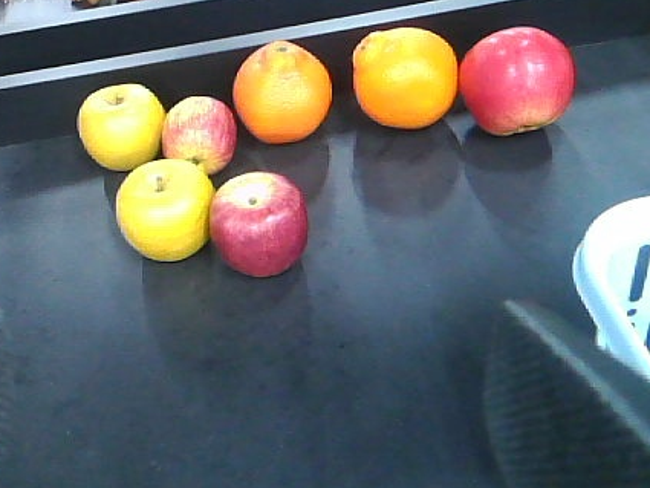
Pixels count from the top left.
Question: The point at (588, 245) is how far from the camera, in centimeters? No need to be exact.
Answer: 39 centimeters

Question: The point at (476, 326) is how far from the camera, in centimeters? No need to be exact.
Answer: 55 centimeters

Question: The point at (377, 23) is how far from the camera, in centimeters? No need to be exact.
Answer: 71 centimeters

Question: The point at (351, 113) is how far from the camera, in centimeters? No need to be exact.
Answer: 73 centimeters

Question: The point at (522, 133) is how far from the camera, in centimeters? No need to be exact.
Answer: 69 centimeters

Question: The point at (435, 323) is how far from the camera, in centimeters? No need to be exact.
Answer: 56 centimeters

